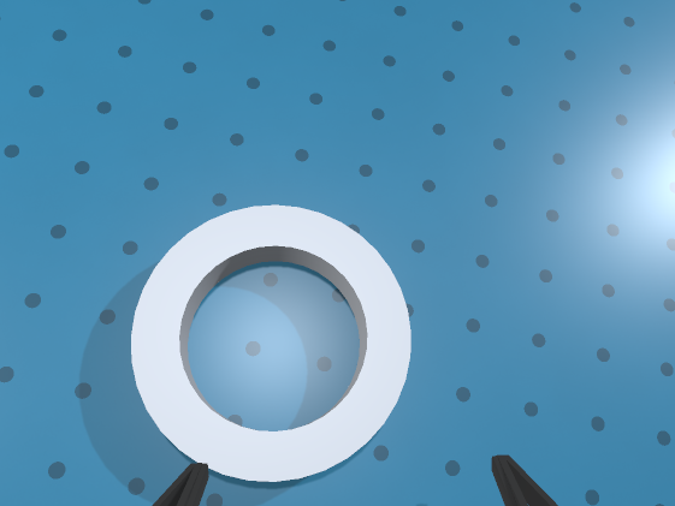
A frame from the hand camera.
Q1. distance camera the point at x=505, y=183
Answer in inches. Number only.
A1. 12.0

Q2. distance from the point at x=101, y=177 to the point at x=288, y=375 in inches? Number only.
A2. 5.0

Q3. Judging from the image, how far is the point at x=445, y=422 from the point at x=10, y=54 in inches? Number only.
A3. 10.6

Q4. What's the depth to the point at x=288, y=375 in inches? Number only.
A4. 10.5

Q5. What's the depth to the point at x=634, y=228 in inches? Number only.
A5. 12.0

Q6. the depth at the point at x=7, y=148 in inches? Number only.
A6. 11.2

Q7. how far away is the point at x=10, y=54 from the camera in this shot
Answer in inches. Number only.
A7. 11.7

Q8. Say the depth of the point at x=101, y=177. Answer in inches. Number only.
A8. 11.2

